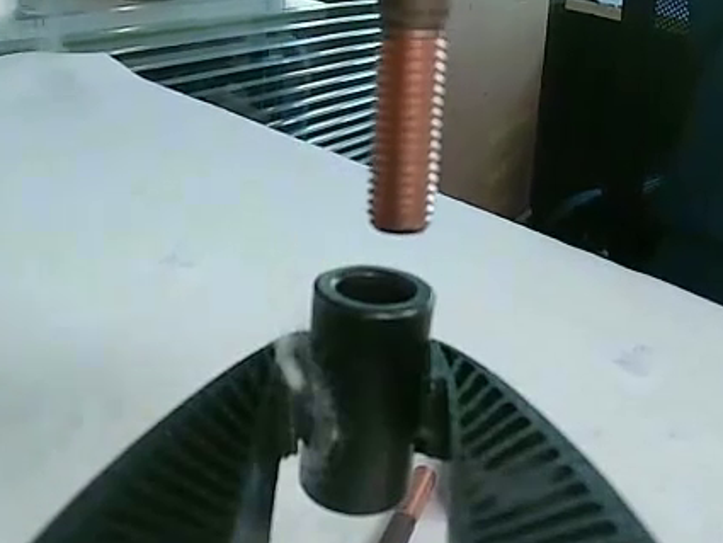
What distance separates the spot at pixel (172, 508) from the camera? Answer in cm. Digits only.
9.4
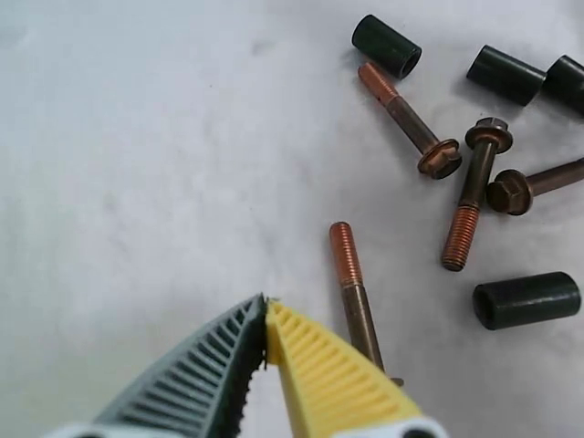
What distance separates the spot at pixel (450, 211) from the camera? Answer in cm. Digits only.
19.6
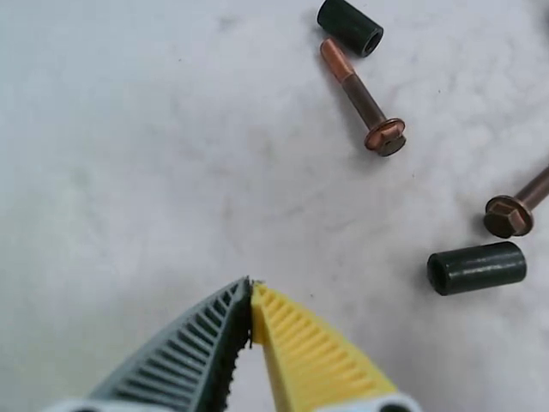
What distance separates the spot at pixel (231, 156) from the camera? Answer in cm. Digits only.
20.6
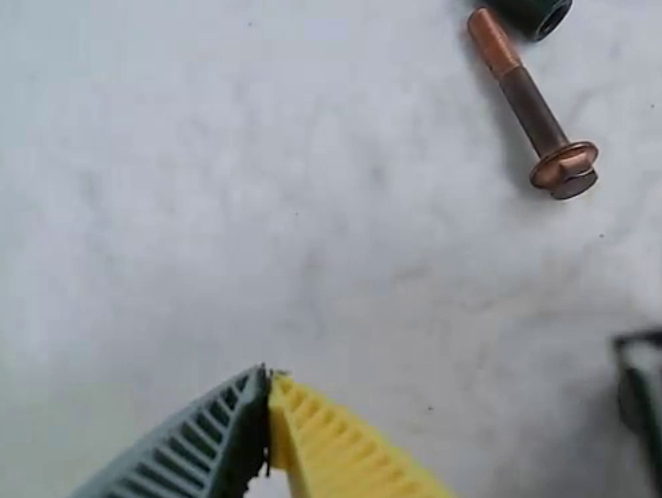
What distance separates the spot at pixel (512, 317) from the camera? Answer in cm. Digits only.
16.5
